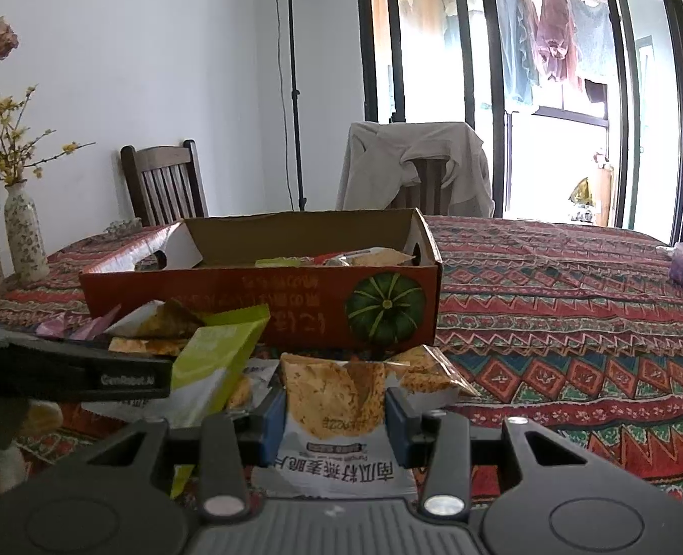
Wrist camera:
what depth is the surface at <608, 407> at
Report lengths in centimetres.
19.6 cm
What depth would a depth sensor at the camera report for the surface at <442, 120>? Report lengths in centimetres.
203.7 cm
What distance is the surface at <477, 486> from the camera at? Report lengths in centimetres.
15.4 cm
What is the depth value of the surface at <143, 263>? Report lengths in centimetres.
40.4 cm
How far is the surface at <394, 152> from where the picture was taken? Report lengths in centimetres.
126.0 cm
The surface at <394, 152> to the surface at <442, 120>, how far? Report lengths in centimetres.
101.1 cm
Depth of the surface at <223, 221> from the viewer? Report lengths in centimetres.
50.4 cm
